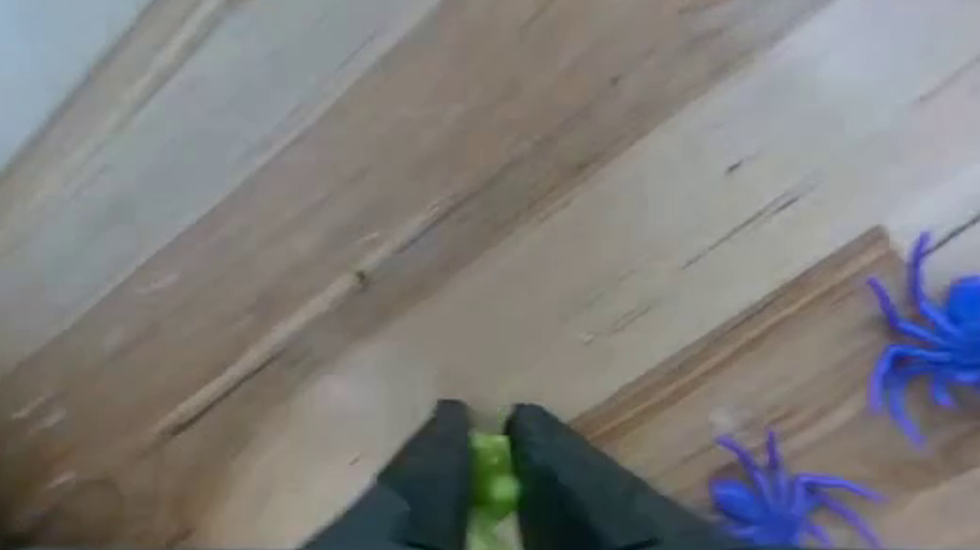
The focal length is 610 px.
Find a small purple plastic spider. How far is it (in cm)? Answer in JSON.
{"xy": [769, 507], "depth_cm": 9.9}
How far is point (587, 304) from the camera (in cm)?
9.5
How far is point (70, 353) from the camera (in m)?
0.115
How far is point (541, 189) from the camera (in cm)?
9.2
